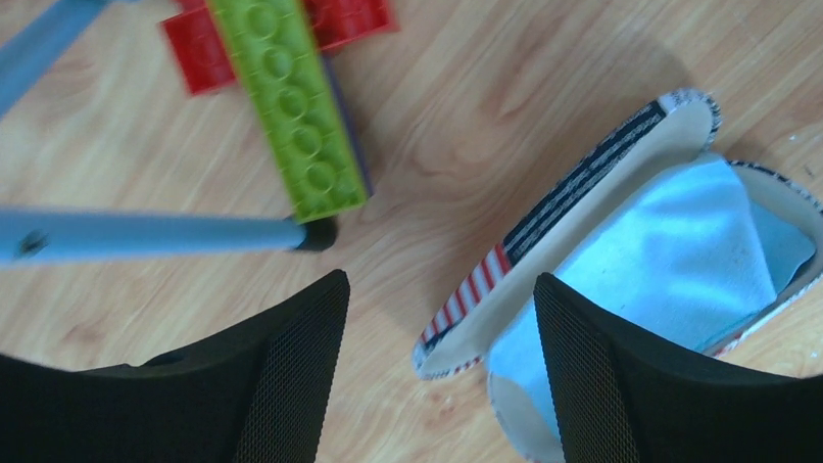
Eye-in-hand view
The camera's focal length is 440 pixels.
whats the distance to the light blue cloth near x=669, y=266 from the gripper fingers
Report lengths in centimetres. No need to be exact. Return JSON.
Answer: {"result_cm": 10}
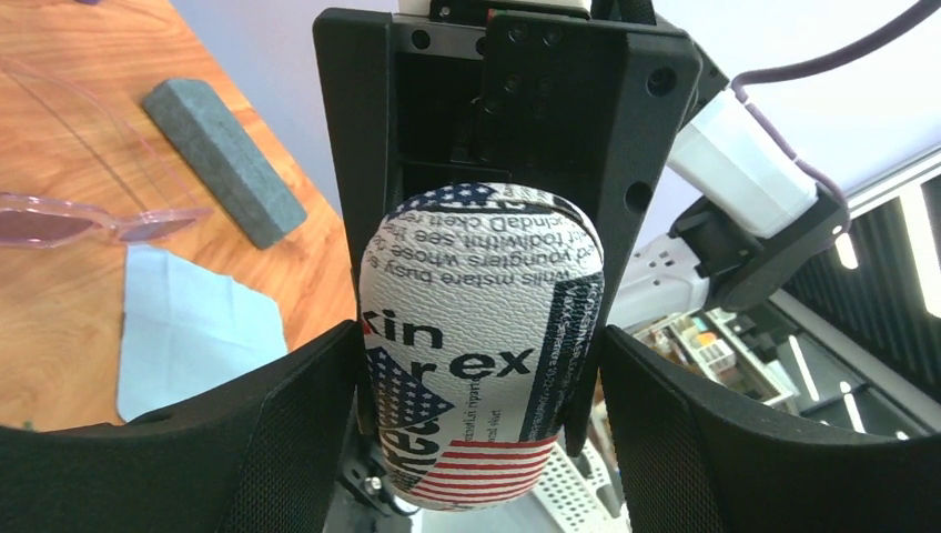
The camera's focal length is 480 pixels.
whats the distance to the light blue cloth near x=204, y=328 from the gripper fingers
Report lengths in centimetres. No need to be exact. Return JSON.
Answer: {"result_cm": 28}
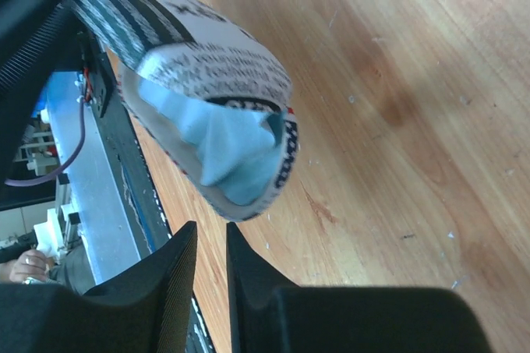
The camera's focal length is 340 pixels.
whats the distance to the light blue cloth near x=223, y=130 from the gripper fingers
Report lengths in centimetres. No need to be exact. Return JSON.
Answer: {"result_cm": 4}
